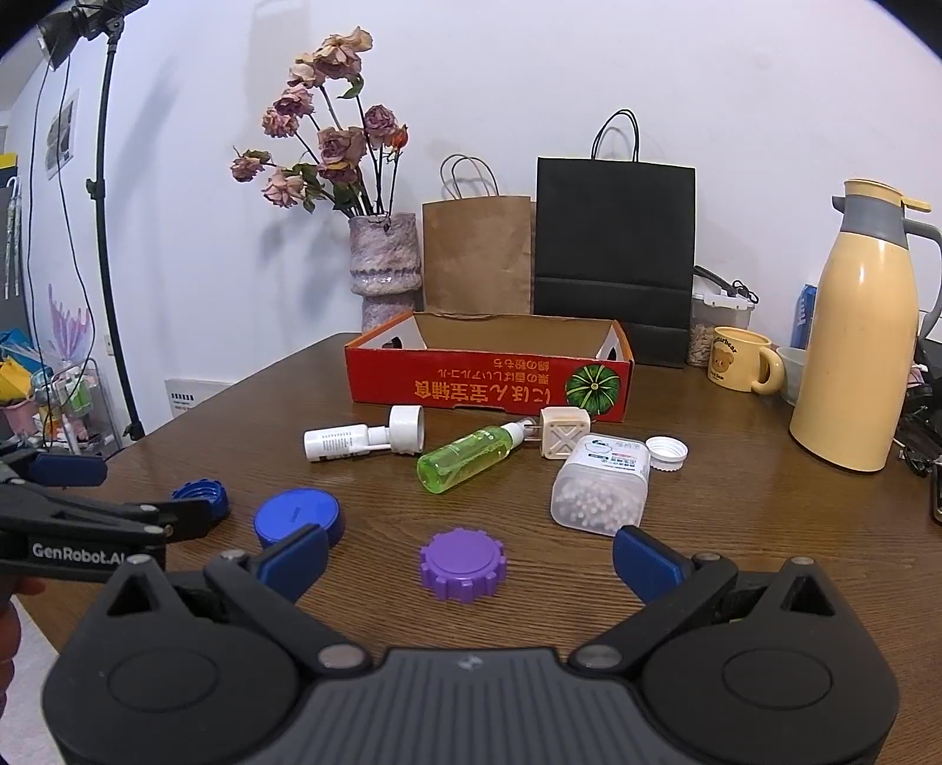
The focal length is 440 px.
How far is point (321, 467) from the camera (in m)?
0.393
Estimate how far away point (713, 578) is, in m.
0.075
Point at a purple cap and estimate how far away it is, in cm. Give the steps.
Location: (463, 566)
Edges: (420, 565), (506, 565)
Apparent size = 506 − 420 = 86 px
Real size ≈ 5.2 cm
Depth = focal length × real size ÷ apparent size = 440 × 5.2 ÷ 86 = 26.6 cm
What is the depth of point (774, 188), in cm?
57.0
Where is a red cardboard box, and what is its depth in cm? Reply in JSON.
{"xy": [518, 365], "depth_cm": 46.4}
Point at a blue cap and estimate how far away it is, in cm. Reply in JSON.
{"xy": [292, 508], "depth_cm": 30.1}
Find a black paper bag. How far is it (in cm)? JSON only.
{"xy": [613, 224], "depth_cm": 60.3}
